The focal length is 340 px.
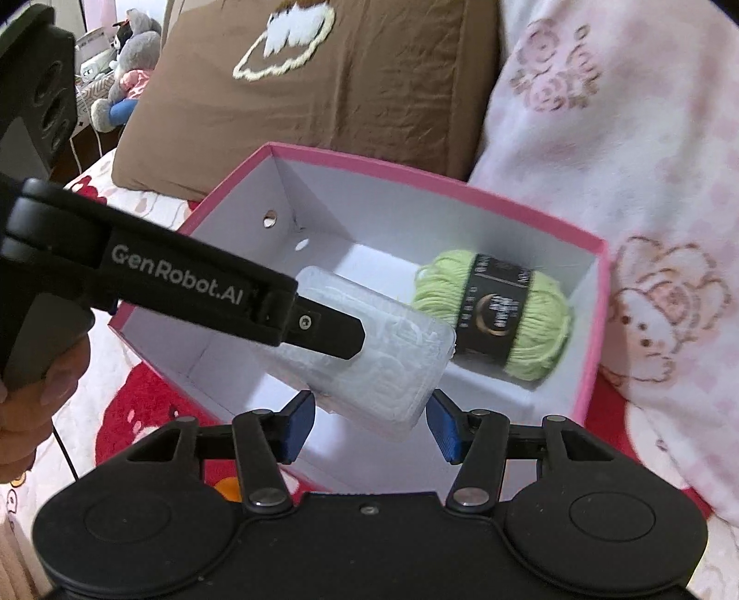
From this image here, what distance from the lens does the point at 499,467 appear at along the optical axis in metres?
0.07

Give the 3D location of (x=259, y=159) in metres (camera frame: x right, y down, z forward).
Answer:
(-0.093, -0.133, 0.257)

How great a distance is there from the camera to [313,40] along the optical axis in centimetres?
22.1

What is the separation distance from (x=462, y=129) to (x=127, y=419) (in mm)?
386

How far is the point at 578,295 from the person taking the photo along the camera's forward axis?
0.20 m

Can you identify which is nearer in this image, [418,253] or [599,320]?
[599,320]

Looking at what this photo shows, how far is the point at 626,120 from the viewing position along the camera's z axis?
13.6 centimetres

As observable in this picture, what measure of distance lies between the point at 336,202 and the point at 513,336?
18.0cm

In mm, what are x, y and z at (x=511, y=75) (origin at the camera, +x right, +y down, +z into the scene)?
(99, -170, 182)

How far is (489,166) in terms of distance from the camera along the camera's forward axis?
0.23m

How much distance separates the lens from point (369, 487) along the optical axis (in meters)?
0.22

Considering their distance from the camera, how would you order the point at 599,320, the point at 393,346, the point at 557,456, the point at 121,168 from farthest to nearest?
the point at 121,168, the point at 599,320, the point at 393,346, the point at 557,456

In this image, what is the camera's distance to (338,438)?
0.24 m

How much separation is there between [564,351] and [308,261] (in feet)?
0.77

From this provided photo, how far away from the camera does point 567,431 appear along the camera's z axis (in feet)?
0.28

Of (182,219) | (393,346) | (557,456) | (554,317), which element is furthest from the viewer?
(182,219)

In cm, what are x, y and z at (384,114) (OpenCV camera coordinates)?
(1.1, -15.4, 23.0)

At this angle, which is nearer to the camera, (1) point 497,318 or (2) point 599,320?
(2) point 599,320

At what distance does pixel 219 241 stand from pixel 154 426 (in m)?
0.17

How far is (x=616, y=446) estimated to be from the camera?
0.20 metres

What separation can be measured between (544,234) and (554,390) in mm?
99

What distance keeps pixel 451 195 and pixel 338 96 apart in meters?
0.12

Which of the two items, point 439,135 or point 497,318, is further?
point 439,135
